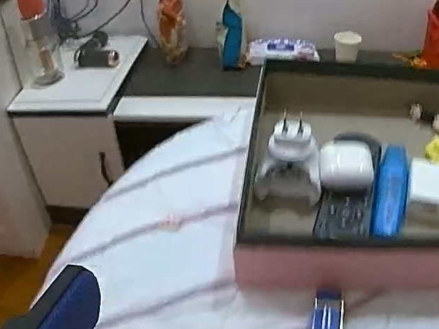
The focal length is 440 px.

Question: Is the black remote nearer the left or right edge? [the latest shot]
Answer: Right

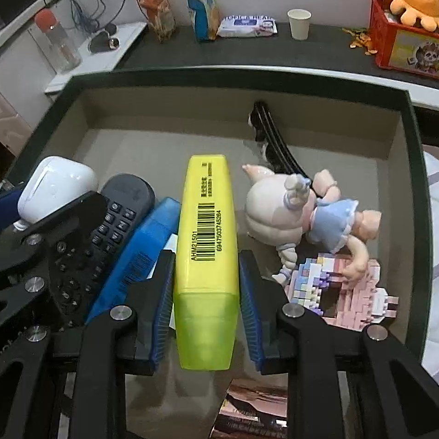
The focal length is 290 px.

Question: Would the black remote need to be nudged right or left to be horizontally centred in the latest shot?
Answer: Right

